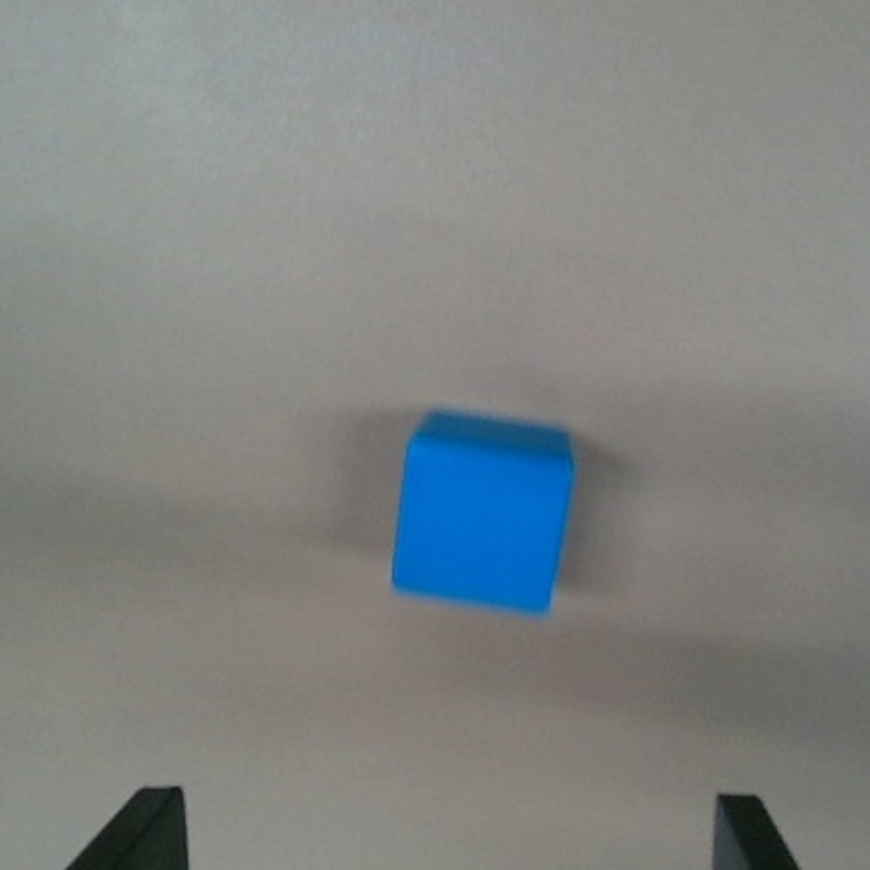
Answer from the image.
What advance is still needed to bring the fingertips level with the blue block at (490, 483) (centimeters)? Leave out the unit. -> 10.8
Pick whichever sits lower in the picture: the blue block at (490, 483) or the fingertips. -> the fingertips
